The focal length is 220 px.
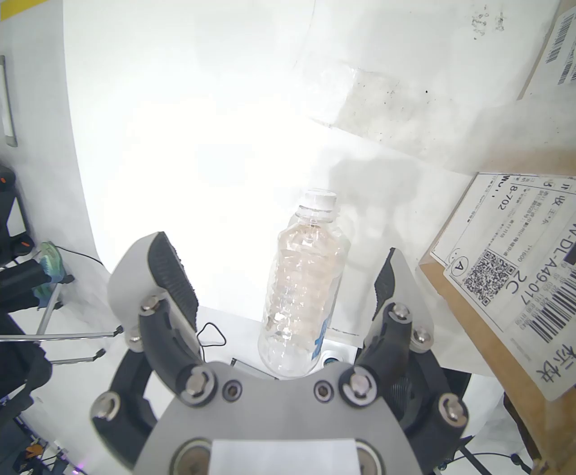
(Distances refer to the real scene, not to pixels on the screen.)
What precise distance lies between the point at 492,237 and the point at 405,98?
0.119 m

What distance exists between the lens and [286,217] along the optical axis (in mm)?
219

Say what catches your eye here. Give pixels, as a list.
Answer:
- clear plastic bottle (306,288)
- labelled box wall (487,329)

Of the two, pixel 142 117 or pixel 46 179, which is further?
pixel 46 179

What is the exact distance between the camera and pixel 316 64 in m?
0.167

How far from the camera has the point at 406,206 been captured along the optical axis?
188 mm

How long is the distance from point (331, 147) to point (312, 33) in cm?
8.8

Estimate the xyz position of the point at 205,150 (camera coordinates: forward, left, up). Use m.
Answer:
(0.214, 0.076, 0.090)

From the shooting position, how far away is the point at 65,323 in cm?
152.9

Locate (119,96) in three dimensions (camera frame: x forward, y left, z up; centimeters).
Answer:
(21.5, 17.2, 15.2)

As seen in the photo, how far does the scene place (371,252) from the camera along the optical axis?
210 millimetres

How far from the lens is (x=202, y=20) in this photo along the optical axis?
6.81 inches

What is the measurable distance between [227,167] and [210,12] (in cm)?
13.0

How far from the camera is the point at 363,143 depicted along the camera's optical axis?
17.9cm

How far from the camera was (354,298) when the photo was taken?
232 millimetres

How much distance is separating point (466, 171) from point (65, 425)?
12.134 feet

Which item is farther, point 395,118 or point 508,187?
point 395,118

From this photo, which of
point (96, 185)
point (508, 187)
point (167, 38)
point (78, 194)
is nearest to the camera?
point (508, 187)
